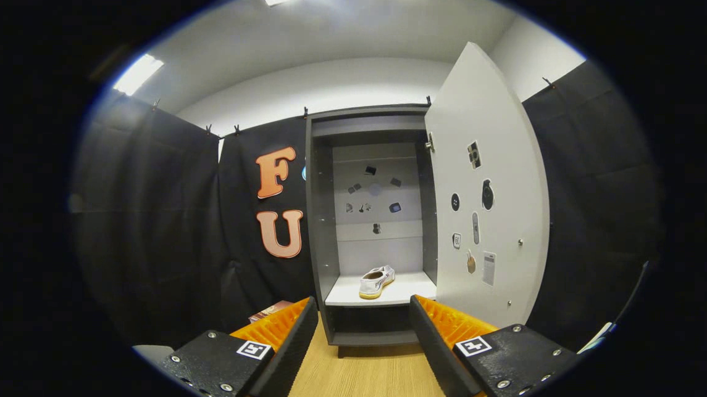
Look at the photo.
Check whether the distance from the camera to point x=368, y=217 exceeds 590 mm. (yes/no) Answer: yes
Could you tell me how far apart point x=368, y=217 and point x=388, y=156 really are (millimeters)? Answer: 302 mm
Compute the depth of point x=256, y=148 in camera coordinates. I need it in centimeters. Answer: 100.7 cm
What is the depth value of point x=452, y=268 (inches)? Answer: 14.9 in
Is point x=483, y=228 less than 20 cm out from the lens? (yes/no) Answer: no
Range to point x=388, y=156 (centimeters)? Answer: 82.1 cm
